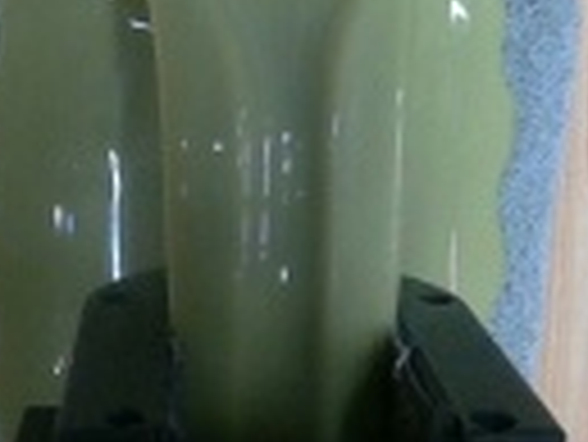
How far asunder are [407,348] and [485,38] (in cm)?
3.7

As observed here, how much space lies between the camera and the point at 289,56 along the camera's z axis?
8.7 cm

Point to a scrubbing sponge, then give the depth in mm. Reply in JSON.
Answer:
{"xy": [252, 152], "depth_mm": 86}

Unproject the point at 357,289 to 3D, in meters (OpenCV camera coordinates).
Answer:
(0.005, 0.006, 0.089)

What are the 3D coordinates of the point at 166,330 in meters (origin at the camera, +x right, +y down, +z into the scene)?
(-0.012, 0.010, 0.088)

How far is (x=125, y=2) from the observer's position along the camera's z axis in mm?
92

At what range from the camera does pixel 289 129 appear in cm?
8.7

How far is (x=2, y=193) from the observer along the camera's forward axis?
0.320ft

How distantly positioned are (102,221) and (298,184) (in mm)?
22

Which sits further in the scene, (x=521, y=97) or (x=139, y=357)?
(x=521, y=97)

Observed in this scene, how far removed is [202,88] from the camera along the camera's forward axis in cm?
8.6

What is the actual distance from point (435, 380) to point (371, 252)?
0.013m

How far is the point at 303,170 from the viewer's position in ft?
0.285

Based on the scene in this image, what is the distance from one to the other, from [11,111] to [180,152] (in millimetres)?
20

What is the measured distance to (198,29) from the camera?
0.086 meters

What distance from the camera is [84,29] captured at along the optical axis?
93 mm

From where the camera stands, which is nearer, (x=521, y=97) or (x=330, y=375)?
(x=330, y=375)
